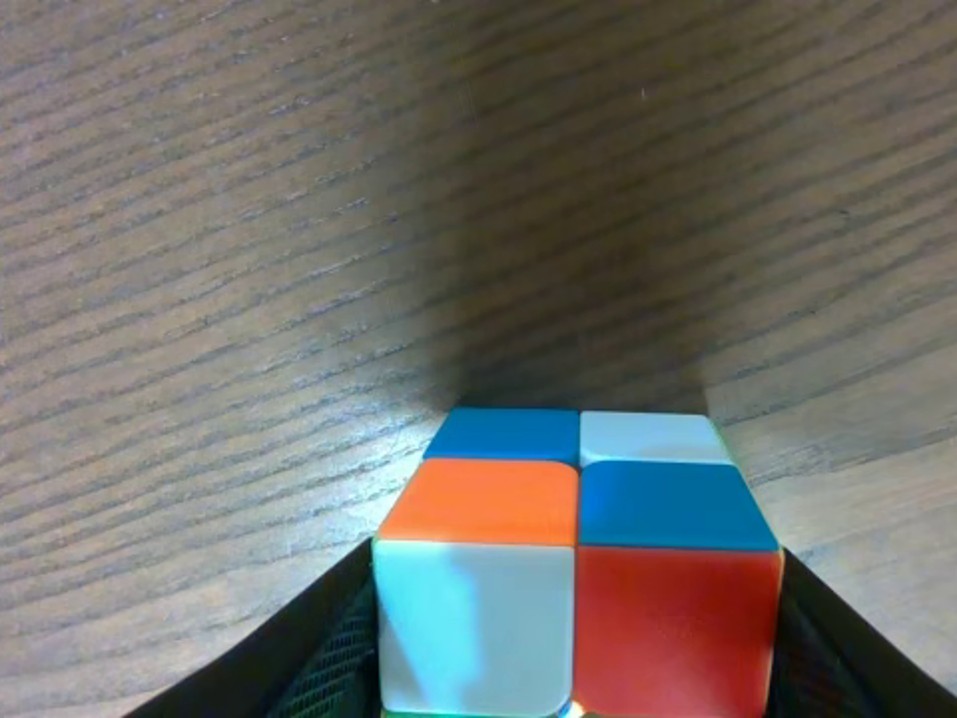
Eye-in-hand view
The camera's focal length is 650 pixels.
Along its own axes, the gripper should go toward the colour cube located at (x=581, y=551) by 1 millimetre to the right and 20 millimetres up.
